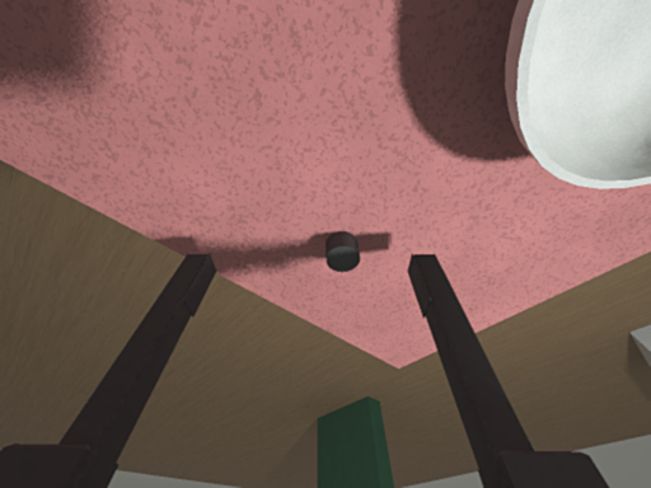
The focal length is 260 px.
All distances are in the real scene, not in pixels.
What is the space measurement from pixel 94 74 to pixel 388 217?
0.458ft

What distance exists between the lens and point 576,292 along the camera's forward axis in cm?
120.5

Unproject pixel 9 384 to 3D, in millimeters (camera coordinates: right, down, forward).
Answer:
(-2013, 895, 1636)

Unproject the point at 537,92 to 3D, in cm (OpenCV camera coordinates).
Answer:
(8.1, -5.8, 9.8)

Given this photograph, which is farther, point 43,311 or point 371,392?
point 371,392

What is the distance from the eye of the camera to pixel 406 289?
17.6 cm

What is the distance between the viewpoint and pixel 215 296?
3.835ft

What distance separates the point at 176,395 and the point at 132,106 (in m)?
2.235

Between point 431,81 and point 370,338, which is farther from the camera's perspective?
point 370,338

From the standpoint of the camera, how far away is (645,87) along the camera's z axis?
0.100 metres

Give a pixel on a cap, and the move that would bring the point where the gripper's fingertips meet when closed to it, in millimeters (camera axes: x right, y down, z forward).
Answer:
(342, 252), offset (17, -5, 3)

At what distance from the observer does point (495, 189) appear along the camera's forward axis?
132 millimetres

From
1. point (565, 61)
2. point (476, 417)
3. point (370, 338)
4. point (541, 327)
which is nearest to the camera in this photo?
point (476, 417)

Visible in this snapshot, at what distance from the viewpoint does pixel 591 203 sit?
0.453 ft

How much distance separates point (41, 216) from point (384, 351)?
4.119 feet

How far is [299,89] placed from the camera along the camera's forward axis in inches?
4.05

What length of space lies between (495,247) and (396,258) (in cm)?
5.9

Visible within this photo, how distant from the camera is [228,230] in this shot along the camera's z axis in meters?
0.144
